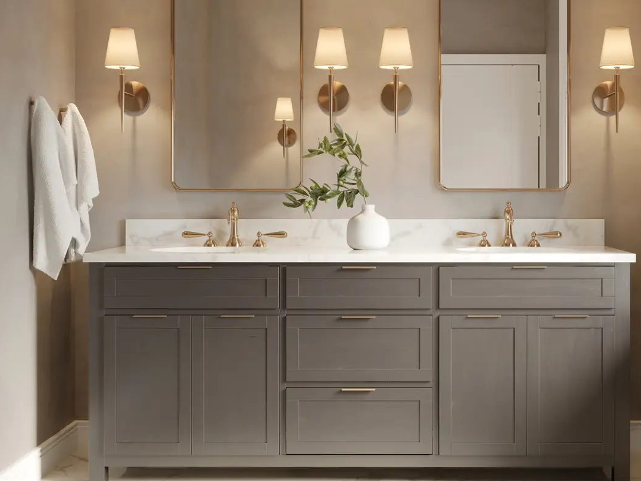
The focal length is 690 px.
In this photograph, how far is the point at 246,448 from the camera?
104 inches

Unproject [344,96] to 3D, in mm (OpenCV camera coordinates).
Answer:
(106, -642, 3090)

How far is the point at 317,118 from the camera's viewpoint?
3.11 metres

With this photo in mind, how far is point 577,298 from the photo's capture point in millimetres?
2555

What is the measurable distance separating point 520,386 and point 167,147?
72.1 inches

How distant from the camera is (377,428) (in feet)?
8.58

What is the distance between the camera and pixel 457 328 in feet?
8.50

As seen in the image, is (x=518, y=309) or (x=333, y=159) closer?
(x=518, y=309)

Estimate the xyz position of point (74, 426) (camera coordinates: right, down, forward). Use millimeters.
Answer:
(-1100, 836, 3167)

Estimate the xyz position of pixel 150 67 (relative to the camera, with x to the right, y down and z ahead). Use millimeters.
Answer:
(-764, -777, 3157)

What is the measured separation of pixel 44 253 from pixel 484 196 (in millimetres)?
1850

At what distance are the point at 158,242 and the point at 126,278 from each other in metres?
0.50

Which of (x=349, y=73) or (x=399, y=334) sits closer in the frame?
(x=399, y=334)

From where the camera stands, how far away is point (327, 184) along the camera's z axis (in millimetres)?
3117

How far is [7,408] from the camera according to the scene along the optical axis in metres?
2.59

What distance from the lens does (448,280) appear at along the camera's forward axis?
2.58 meters

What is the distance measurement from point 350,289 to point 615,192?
4.37ft

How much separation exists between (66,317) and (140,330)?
0.63m

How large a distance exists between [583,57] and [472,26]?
1.69 ft

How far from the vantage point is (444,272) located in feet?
8.48

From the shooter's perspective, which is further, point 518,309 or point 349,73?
point 349,73
